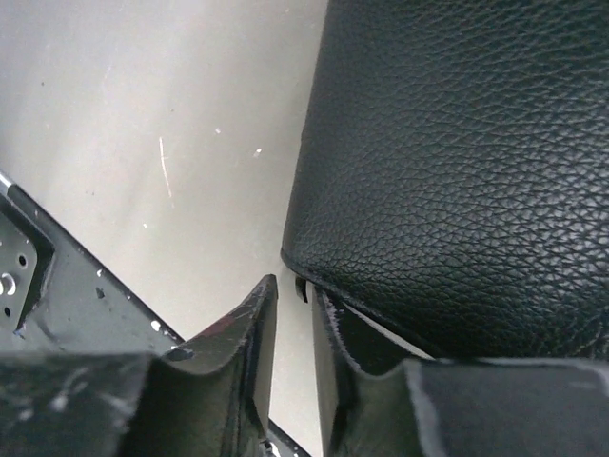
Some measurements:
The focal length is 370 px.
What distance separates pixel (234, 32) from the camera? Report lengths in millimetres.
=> around 150 millimetres
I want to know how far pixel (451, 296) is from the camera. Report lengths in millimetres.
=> around 108 millimetres
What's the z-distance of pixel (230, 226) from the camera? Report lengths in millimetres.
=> around 165 millimetres
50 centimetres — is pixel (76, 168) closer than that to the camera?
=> yes
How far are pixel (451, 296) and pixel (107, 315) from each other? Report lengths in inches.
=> around 7.2 inches
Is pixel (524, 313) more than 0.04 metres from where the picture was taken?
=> yes
